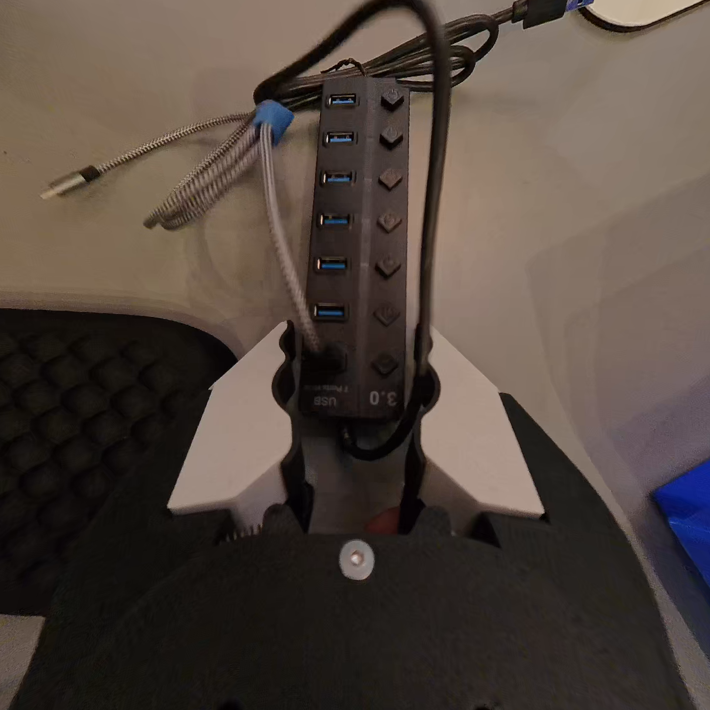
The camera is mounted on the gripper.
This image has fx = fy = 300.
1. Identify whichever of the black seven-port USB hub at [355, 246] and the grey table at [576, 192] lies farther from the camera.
the grey table
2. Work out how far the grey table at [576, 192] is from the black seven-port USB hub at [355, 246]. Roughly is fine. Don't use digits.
one hundred thirty-three millimetres
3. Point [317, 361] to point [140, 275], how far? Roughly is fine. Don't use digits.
one hundred thirteen millimetres
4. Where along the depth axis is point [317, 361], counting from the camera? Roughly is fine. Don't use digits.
one hundred twenty-five millimetres
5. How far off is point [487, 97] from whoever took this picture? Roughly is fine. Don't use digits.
one hundred seventy-six millimetres
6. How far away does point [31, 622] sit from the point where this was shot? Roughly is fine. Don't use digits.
one hundred thirty-one millimetres
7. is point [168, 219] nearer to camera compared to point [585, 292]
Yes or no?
yes
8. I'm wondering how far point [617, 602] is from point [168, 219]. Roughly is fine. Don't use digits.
one hundred seventy-five millimetres
